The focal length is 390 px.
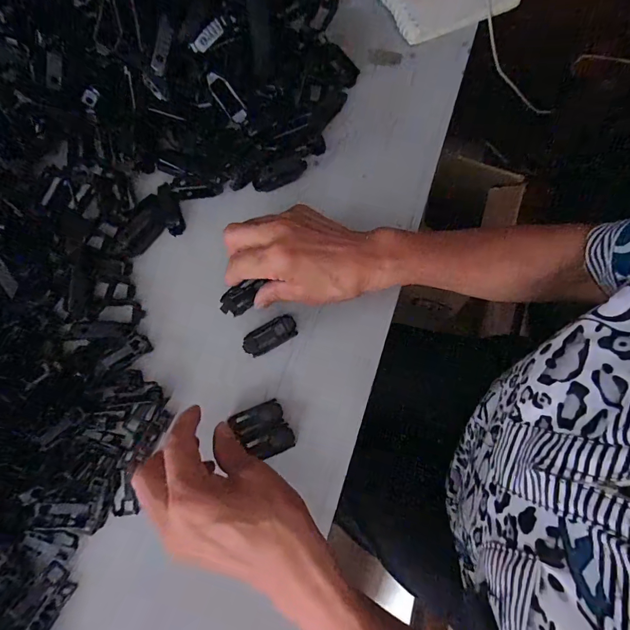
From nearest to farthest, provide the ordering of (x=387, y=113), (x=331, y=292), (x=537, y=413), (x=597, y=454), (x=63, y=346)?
1. (x=597, y=454)
2. (x=537, y=413)
3. (x=331, y=292)
4. (x=63, y=346)
5. (x=387, y=113)

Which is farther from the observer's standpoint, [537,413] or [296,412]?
[296,412]

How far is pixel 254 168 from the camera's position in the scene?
1.260ft

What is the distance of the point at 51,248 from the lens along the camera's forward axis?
1.169ft

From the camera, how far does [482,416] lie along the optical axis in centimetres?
33.0

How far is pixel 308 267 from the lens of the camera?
0.948ft

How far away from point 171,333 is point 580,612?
33.2cm

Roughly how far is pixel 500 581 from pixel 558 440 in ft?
0.277

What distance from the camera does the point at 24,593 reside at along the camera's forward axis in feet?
0.965

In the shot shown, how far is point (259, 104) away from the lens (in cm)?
37.7

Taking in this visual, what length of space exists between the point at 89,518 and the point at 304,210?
0.305 metres

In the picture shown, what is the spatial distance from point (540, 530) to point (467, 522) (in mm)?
85

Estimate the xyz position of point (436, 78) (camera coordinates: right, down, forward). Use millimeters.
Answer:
(134, -262, 430)

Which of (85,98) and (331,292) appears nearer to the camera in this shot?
(331,292)

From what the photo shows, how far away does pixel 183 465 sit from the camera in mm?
232

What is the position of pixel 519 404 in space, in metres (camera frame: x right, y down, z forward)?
(0.134, 0.059, 0.255)

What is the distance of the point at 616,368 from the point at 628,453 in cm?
4.6

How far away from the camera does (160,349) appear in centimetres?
35.2

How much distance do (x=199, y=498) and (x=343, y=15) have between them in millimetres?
493

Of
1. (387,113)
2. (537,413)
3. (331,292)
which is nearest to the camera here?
(537,413)

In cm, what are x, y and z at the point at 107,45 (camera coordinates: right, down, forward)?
(-17.9, -23.3, 33.5)

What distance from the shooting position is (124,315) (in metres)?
0.355

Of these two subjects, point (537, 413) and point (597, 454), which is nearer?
point (597, 454)
